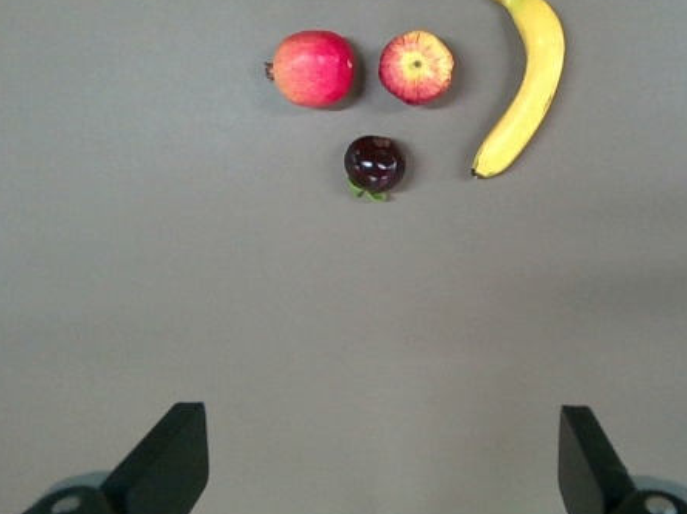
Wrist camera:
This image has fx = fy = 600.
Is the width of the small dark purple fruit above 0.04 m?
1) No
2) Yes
2
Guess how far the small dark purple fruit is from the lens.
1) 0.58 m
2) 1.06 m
1
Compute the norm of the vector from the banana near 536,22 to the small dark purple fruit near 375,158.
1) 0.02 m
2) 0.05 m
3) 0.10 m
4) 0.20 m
4
